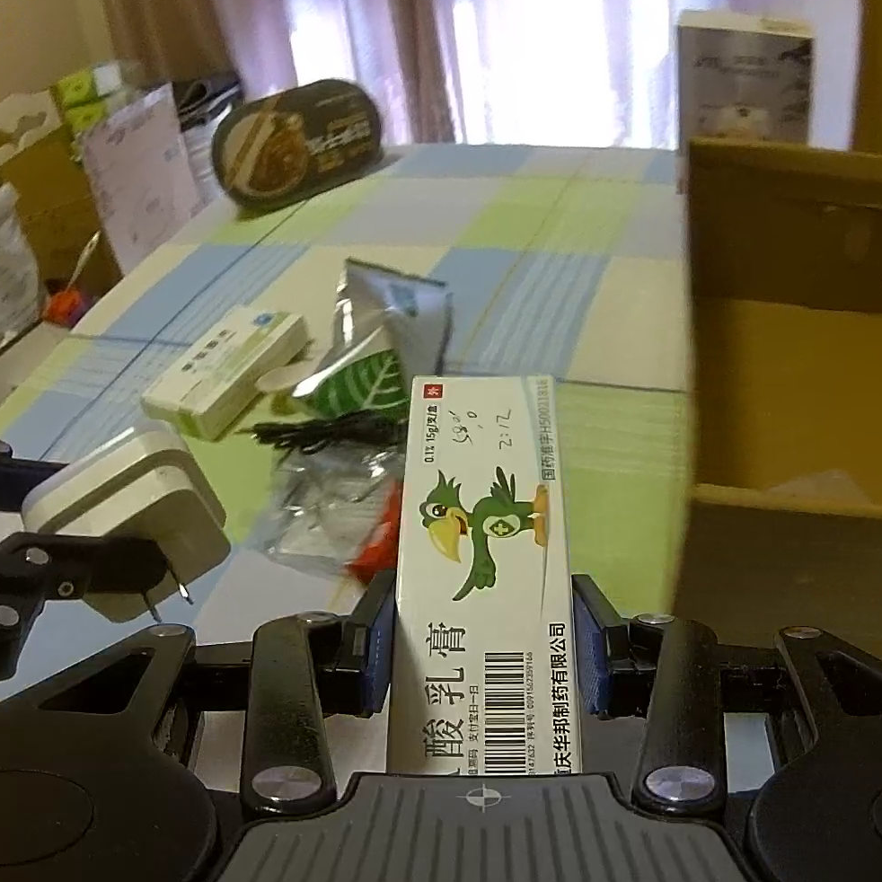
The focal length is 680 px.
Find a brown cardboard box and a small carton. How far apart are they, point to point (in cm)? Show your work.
Brown cardboard box: at (815, 368), depth ≈ 41.6 cm
Small carton: at (481, 692), depth ≈ 12.0 cm
Gap in the image plane ≈ 24.4 cm
Depth gap = 41.6 − 12.0 = 29.6 cm
Total distance = √(gap in the image plane² + depth gap²) = √(24.4² + 29.6²) = 38.4 cm
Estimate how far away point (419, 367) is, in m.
0.430
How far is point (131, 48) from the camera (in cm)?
161.5
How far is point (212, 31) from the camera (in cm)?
154.6
